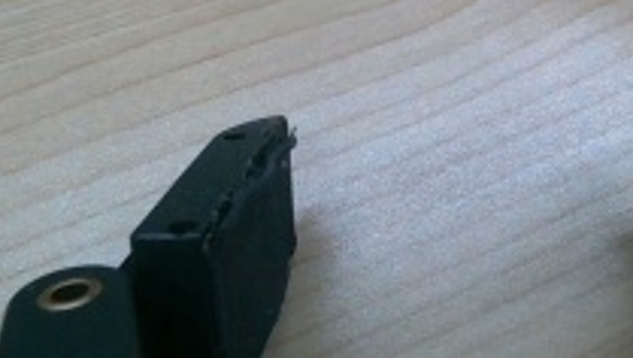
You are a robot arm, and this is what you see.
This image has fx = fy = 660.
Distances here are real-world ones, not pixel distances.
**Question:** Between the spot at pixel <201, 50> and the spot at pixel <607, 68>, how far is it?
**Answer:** approx 77 mm

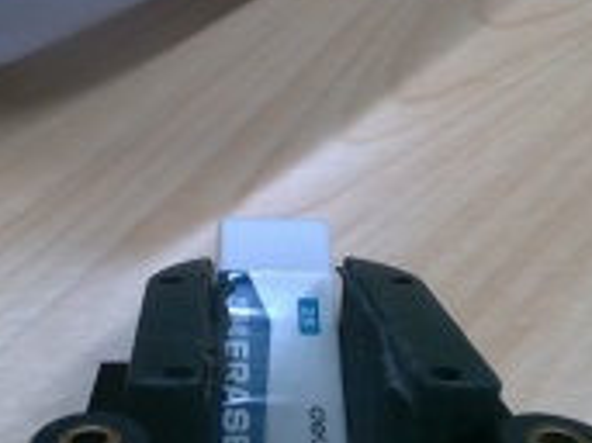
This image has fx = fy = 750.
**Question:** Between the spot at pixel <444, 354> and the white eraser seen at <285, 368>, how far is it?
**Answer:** approx 23 mm

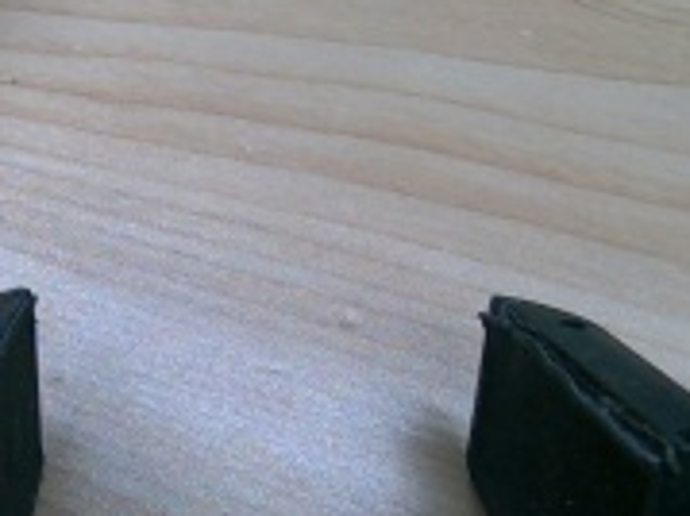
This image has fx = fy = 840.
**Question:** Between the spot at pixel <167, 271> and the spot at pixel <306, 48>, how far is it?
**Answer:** approx 51 mm

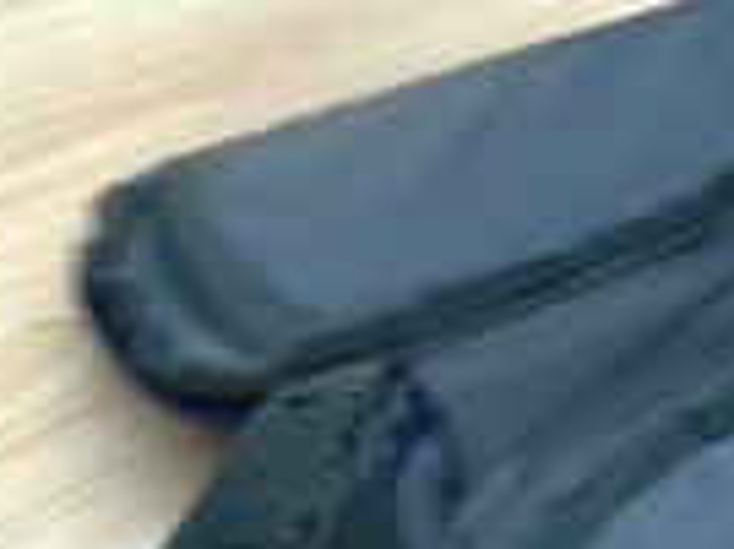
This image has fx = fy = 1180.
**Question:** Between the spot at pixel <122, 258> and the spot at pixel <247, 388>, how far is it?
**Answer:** approx 61 mm

